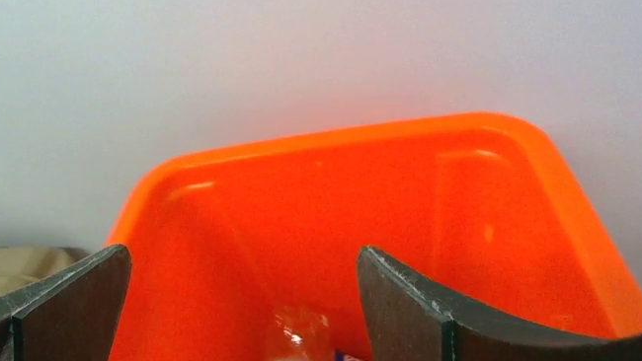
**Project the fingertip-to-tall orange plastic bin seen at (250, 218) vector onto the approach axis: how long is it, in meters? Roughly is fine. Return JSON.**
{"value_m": 0.15}

